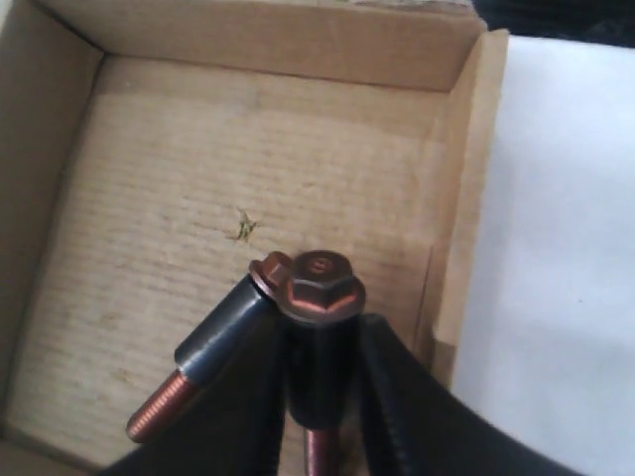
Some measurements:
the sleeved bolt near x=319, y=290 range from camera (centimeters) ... 10.2
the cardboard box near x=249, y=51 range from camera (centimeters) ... 15.6
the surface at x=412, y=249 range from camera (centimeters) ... 14.9
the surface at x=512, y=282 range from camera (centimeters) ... 14.4
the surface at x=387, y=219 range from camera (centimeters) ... 15.4
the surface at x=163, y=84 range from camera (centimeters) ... 18.1
